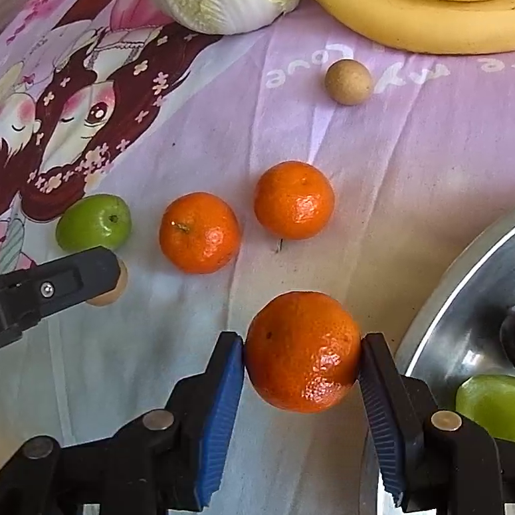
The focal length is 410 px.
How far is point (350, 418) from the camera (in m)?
0.16
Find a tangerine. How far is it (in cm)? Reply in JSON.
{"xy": [304, 351], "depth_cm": 10.8}
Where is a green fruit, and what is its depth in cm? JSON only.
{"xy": [512, 409], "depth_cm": 12.1}
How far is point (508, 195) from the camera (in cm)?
17.1
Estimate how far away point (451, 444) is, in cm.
6.7
